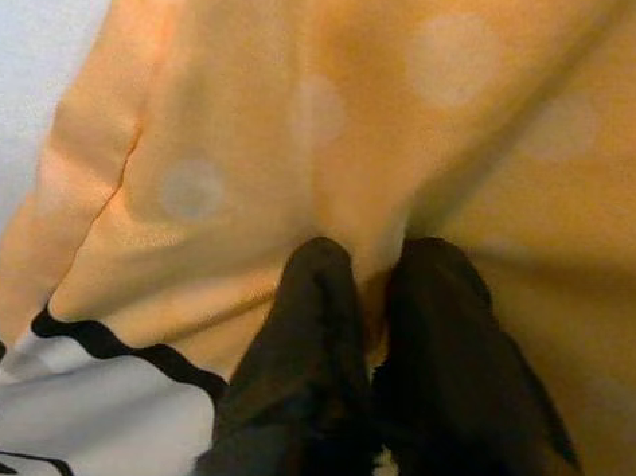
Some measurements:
| pixel (249, 324)-pixel (558, 147) closer to camera | Pixel (558, 147) |
| camera depth of pixel (608, 230) | 8.0 centimetres |
| sensor-to-pixel (500, 106) distance | 7.1 centimetres |
| 3D dist pixel (558, 147) to pixel (163, 2) | 6.2 centimetres |
| direct distance pixel (137, 32)–pixel (608, 230) | 7.8 centimetres |
| estimated depth of pixel (89, 151) | 9.6 centimetres |
